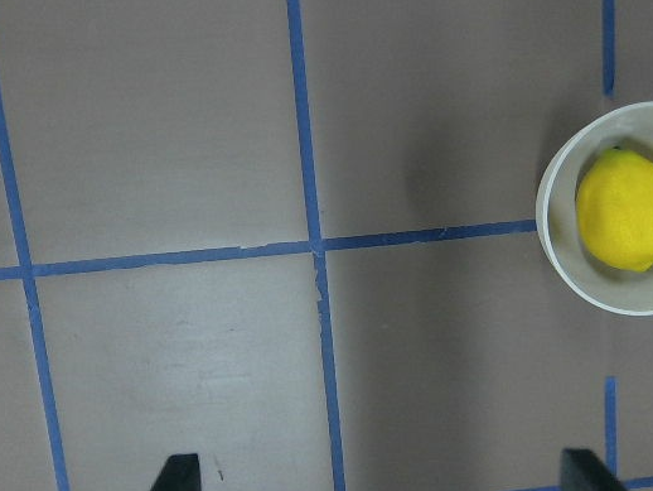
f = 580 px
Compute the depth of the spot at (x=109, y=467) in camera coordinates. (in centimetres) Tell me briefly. About 50.7 centimetres from the camera.
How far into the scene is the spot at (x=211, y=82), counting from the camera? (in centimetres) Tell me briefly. I'd say 46.1 centimetres.
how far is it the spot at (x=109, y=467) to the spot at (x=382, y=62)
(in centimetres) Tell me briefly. I get 41.2 centimetres.
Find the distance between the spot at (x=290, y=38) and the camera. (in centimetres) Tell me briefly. That's 45.7 centimetres.
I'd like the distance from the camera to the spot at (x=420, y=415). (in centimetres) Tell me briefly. The spot at (x=420, y=415) sits about 50.2 centimetres away.
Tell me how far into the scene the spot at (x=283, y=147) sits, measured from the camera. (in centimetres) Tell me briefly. Roughly 46.8 centimetres.
